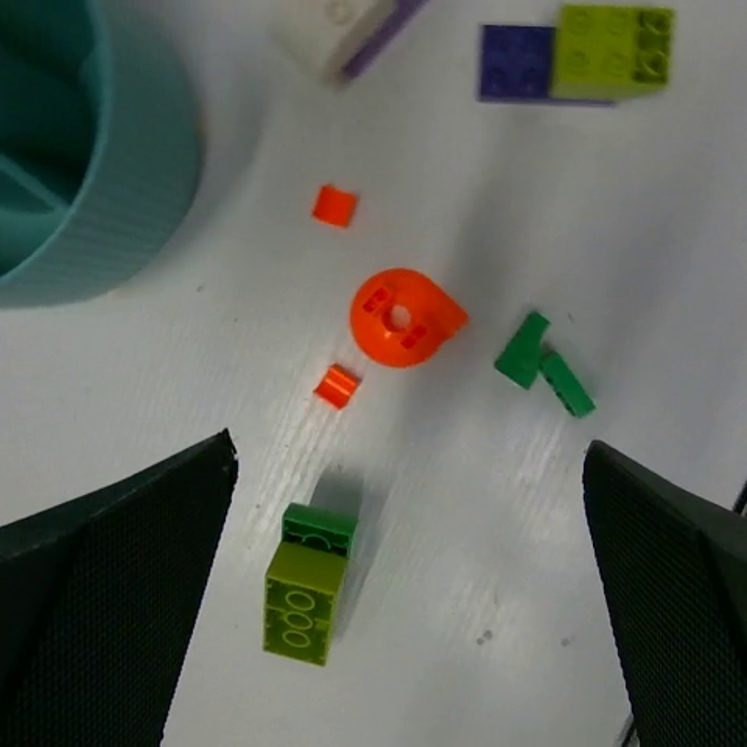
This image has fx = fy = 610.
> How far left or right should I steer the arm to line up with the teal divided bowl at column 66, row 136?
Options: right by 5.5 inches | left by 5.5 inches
left by 5.5 inches
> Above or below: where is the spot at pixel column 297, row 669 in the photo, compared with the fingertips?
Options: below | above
below
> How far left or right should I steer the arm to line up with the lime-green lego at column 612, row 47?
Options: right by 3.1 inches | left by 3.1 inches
right by 3.1 inches
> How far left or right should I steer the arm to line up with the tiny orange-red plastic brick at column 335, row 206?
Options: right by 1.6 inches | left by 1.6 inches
left by 1.6 inches
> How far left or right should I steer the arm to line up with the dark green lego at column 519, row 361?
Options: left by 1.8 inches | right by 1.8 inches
right by 1.8 inches
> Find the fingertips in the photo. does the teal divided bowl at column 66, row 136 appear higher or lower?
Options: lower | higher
higher
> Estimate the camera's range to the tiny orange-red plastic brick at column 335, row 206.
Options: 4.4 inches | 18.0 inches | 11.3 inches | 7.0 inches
11.3 inches
